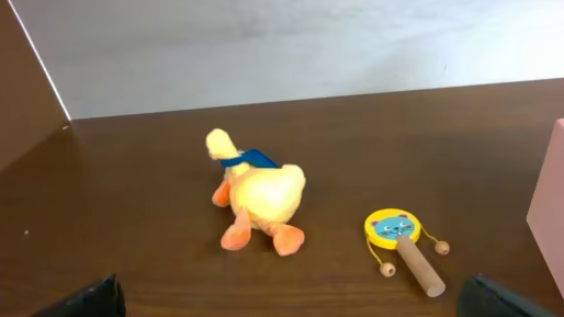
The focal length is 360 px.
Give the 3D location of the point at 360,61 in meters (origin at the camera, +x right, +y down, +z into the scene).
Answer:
(0.129, -0.158, 0.585)

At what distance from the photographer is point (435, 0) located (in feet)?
1.713

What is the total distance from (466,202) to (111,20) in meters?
0.609

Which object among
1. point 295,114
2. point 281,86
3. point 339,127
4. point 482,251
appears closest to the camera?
point 482,251

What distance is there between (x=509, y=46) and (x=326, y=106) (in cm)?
29.5

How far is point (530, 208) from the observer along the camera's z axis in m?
0.310

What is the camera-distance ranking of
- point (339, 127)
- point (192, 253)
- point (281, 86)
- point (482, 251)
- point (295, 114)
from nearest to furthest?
point (482, 251) < point (192, 253) < point (339, 127) < point (295, 114) < point (281, 86)

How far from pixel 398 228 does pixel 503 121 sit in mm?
268

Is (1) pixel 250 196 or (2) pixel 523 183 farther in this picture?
(2) pixel 523 183

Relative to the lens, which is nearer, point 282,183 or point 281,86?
point 282,183

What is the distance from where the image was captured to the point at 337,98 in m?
0.615

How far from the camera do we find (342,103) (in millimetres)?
594

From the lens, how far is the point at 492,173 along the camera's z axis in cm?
38.0

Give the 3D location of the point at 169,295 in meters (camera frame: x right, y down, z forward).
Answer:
(-0.099, 0.121, 0.312)

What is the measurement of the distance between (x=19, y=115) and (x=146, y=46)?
0.246 metres

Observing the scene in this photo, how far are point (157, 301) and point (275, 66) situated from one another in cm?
42.4

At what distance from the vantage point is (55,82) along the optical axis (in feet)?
2.272

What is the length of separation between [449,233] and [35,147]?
67.1cm

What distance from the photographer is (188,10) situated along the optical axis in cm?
58.5

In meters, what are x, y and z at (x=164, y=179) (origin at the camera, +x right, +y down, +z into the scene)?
(-0.157, 0.028, 0.479)

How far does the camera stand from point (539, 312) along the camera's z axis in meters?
0.067

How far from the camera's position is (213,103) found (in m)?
0.665

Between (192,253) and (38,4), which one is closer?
(192,253)
